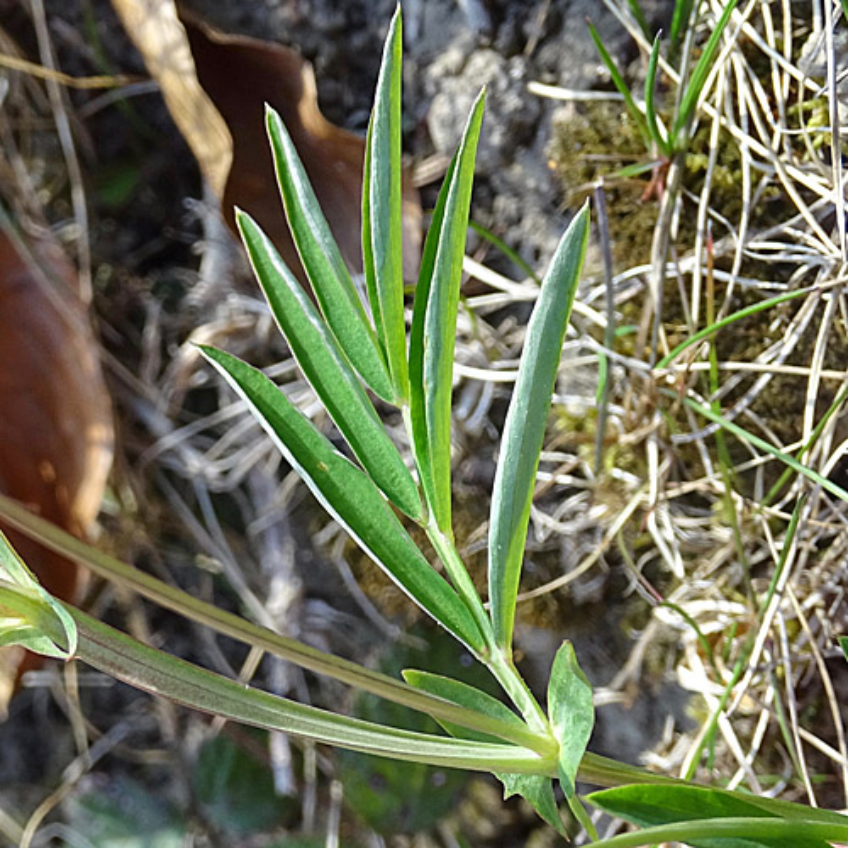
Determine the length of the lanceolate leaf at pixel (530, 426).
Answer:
Looks like 3.7 centimetres.
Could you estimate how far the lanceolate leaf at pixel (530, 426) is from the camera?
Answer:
Roughly 11.9 centimetres.
